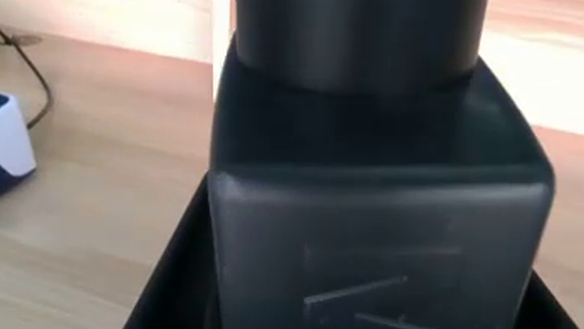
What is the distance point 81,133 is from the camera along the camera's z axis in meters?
0.527

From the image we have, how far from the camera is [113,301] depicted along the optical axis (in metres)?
0.334

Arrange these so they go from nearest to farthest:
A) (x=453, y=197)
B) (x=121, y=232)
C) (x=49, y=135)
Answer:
(x=453, y=197)
(x=121, y=232)
(x=49, y=135)

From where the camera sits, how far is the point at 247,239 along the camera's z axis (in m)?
0.060

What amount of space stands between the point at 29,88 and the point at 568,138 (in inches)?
22.73

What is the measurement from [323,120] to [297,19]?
0.041 ft

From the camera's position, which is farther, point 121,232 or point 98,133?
point 98,133

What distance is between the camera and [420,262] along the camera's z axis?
0.061 m

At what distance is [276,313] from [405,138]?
25 millimetres

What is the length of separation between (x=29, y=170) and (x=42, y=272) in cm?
12.1

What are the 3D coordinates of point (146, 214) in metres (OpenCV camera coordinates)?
(-0.110, 0.038, 0.418)

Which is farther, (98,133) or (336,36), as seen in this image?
(98,133)

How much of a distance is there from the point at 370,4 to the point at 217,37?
1.754ft

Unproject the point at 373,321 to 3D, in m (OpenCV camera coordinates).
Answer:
(0.010, 0.019, 0.065)

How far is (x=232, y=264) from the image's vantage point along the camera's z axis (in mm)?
62

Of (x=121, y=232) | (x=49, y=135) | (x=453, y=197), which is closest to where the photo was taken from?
(x=453, y=197)

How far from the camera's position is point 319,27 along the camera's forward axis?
0.066 m

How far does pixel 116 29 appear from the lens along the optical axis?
741 millimetres

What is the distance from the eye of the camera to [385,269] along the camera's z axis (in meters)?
0.061

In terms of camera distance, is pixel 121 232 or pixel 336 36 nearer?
pixel 336 36

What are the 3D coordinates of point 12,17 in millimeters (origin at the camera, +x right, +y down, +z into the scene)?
(-395, -206, 793)

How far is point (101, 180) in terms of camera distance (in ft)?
1.493

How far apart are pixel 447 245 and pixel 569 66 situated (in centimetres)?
55.9
